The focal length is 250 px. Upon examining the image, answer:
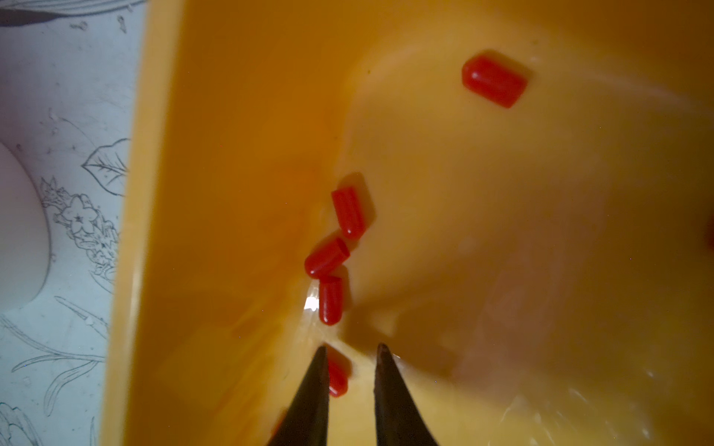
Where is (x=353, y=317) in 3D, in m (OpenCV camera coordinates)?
(0.002, 0.039, 0.106)

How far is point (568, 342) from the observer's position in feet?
0.302

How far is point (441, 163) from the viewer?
0.090m

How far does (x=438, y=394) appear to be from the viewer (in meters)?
0.105

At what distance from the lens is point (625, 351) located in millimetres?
89

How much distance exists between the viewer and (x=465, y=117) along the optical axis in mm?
86

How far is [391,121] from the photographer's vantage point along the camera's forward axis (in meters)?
0.091

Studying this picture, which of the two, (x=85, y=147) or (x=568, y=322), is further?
(x=85, y=147)

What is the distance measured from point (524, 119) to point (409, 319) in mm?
78

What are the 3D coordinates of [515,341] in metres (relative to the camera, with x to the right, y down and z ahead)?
(0.063, 0.044, 0.096)

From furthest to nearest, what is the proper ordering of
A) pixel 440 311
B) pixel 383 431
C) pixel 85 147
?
pixel 85 147, pixel 440 311, pixel 383 431

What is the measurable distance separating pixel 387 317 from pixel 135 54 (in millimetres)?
149

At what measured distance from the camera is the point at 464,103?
0.280 ft

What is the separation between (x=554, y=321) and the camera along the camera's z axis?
92 millimetres

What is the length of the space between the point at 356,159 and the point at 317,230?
0.030 metres

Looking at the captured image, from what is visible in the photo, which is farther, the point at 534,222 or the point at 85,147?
the point at 85,147

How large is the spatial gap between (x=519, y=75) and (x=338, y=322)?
0.106 metres
